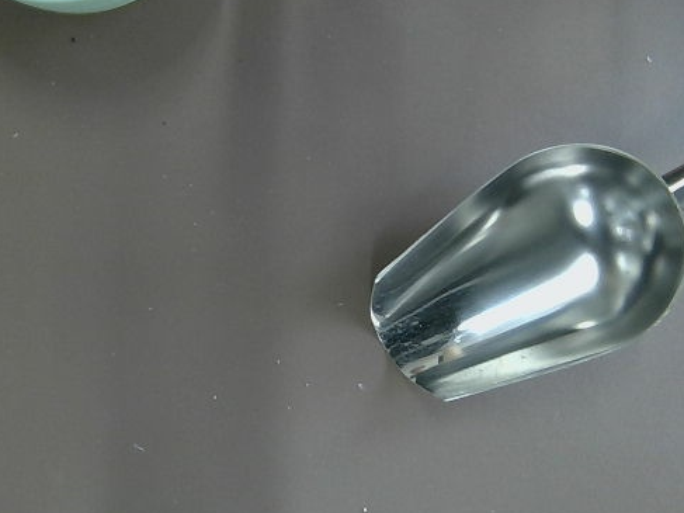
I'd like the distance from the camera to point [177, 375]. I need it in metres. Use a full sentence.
Point [177, 375] has a depth from the camera of 0.333 m.

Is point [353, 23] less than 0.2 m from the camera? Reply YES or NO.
NO

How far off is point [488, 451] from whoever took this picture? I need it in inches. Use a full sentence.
Point [488, 451] appears at a camera distance of 13.1 in.

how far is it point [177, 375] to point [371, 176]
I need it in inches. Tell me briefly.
Straight-line distance, point [177, 375] to point [371, 176]: 5.7 in.

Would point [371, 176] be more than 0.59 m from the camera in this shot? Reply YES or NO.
NO

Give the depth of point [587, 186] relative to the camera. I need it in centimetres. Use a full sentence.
The range from the camera to point [587, 186] is 30.5 cm.

